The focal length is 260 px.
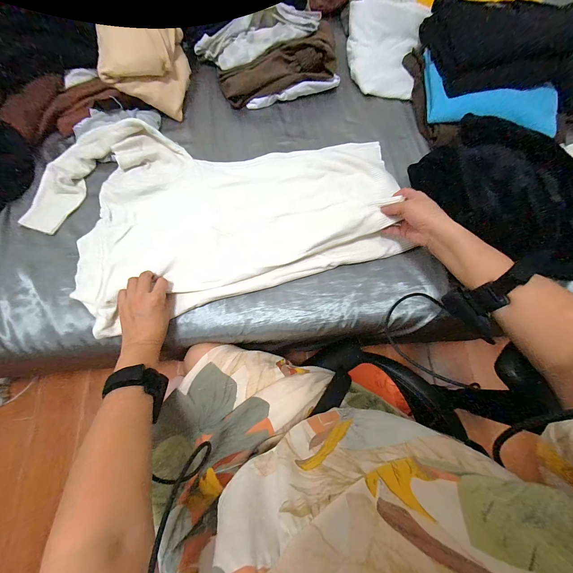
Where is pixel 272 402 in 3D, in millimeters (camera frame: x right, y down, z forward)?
(-23, 187, 411)

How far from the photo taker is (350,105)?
647 mm

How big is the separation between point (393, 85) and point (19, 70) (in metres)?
0.84

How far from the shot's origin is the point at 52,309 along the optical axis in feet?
1.46

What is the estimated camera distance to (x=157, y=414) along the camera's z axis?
37.9cm

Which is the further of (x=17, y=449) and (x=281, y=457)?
(x=17, y=449)

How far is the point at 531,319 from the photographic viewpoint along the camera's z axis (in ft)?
1.00

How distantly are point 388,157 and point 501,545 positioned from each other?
2.089 feet

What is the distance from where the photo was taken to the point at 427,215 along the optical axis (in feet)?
1.28

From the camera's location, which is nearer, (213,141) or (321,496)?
(321,496)

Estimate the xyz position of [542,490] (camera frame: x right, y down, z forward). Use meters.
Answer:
(0.165, 0.132, 0.165)

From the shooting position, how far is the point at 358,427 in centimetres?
28.2

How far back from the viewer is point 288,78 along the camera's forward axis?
24.30 inches

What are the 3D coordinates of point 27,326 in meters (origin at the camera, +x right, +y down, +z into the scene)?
(-0.438, 0.068, 0.432)

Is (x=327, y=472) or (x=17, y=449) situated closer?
(x=327, y=472)

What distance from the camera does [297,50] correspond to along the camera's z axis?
59.4 centimetres

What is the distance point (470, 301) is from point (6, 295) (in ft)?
2.49

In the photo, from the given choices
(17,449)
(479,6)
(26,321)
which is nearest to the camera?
(26,321)

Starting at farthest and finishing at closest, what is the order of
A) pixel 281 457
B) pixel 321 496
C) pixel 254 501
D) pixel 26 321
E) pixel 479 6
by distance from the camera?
pixel 479 6 → pixel 26 321 → pixel 281 457 → pixel 254 501 → pixel 321 496

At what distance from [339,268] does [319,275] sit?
4.3 centimetres

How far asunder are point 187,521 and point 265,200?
1.754 feet

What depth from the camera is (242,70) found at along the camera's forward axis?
0.61 m

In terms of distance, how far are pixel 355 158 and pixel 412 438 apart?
1.804 ft
